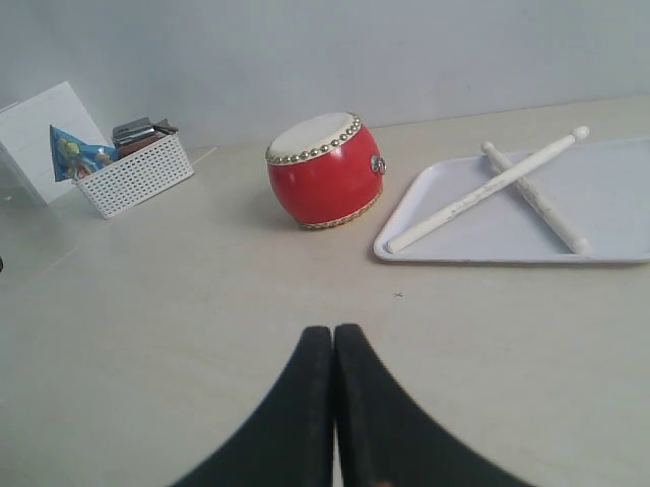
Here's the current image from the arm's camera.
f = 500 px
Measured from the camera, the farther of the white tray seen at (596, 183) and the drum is the drum.
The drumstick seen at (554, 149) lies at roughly 20 inches from the camera.
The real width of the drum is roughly 5 inches.
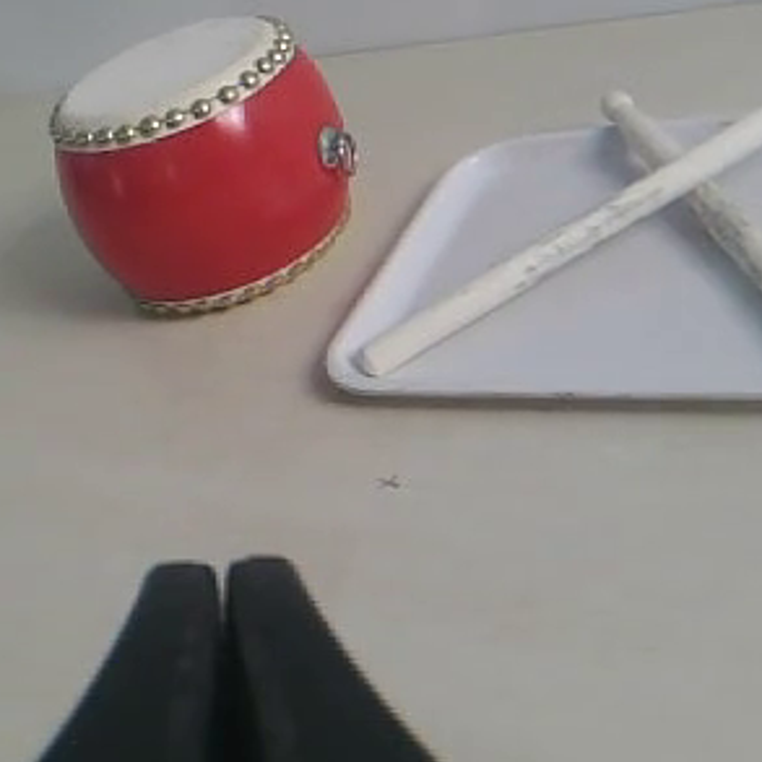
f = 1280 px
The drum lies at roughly 22 inches from the camera.
